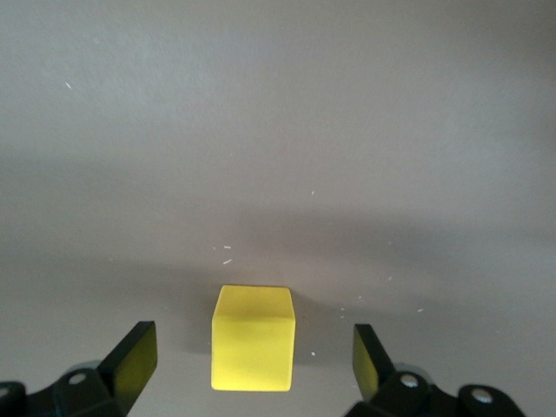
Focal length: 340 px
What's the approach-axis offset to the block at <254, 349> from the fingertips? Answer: Close to 3.4 centimetres.
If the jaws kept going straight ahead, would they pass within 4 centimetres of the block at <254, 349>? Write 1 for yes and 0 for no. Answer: 1
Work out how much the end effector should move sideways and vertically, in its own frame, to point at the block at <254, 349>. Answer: Go 0.4 centimetres left and 2.8 centimetres down.
